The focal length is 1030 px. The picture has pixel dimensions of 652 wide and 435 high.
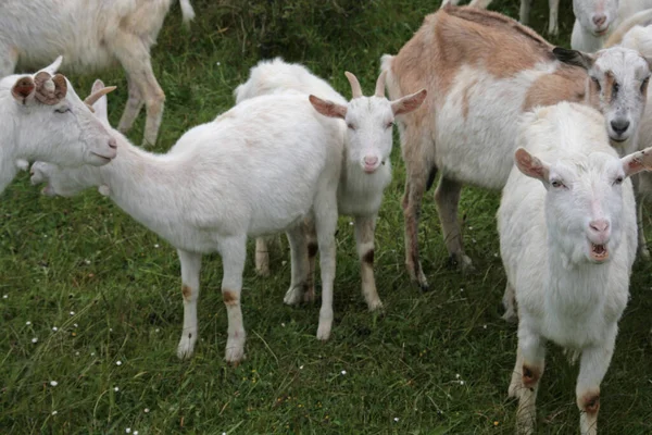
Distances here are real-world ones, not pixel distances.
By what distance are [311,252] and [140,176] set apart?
147 centimetres

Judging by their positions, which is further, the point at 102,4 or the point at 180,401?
the point at 102,4

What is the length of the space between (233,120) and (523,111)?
1706mm

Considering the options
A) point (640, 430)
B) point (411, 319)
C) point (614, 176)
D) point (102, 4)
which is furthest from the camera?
point (102, 4)

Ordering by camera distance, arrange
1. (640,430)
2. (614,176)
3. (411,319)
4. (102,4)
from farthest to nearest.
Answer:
(102,4)
(411,319)
(640,430)
(614,176)

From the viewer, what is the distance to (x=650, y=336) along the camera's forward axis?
5871 millimetres

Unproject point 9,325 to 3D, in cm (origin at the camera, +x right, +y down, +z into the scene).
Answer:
(-181, 62, 586)

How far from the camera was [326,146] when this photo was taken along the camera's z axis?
5.98m

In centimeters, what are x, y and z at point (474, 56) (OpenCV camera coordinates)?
(92, -100, 638)

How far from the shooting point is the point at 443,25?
6.57 m

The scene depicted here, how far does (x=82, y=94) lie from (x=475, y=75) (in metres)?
3.88

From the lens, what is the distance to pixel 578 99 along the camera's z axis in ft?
19.3

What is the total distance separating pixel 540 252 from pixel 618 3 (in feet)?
12.5

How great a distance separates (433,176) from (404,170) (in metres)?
1.17

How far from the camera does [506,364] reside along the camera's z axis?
577 centimetres

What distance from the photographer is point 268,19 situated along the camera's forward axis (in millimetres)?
9180

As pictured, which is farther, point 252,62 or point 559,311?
point 252,62

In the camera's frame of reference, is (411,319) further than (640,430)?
Yes

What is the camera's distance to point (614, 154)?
4.87 m

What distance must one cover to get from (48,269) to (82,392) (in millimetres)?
1566

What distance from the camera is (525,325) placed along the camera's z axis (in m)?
4.83

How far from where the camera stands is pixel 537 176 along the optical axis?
168 inches

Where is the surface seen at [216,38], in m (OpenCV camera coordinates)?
(-1.01, -1.65, 9.50)
